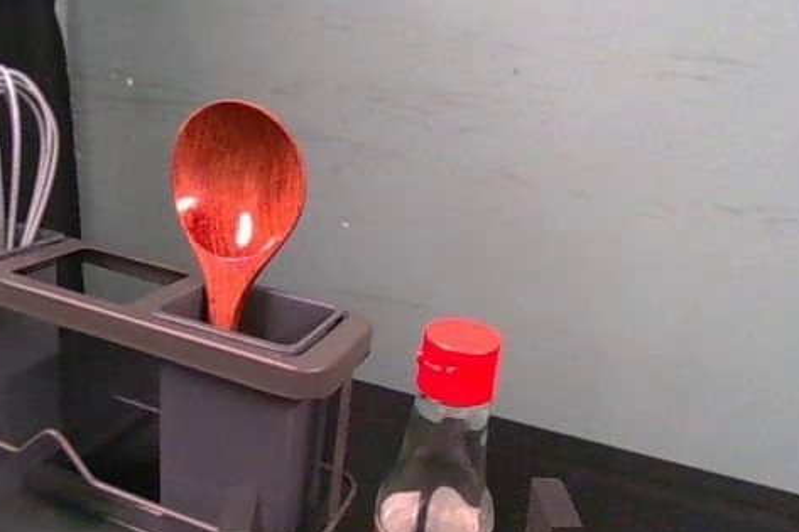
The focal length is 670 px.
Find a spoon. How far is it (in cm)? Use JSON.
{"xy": [237, 159], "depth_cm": 28.2}
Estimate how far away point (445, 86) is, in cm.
75.6
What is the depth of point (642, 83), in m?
0.69
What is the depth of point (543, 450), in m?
0.48
